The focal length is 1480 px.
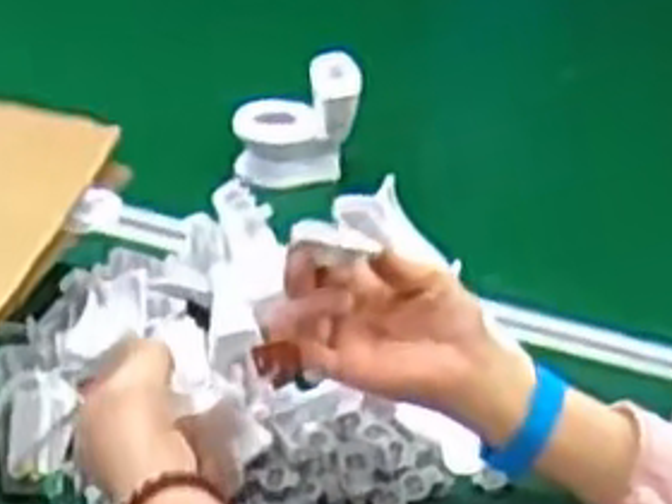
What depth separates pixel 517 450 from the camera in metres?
0.899

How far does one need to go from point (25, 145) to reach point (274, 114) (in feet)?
0.777

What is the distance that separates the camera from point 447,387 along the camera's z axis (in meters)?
0.887

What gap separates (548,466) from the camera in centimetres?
90.1

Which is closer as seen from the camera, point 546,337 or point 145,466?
point 145,466

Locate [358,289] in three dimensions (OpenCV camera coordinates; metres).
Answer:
(0.014, 0.022, 0.890)

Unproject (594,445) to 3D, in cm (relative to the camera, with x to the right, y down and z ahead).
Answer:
(15.4, 11.6, 88.9)

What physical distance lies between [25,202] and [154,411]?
1.094 ft

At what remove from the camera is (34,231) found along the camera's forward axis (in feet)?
3.474

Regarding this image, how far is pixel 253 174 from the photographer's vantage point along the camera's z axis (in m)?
1.237

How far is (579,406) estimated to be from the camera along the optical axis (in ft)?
2.950

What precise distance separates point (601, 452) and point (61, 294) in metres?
0.381

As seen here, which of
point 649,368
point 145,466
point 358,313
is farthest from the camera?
point 649,368

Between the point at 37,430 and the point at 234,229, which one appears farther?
the point at 234,229

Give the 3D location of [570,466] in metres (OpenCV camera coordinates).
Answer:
(0.141, 0.130, 0.895)

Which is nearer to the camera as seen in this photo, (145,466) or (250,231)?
(145,466)

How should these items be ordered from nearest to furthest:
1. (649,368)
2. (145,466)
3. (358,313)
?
(145,466) → (358,313) → (649,368)

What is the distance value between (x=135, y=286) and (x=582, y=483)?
1.077ft

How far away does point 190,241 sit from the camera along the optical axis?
110.8 centimetres

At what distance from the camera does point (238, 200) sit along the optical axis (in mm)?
1096

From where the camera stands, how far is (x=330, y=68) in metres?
1.208

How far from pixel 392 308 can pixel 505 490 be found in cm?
14.7

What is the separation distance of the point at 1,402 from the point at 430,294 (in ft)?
0.920
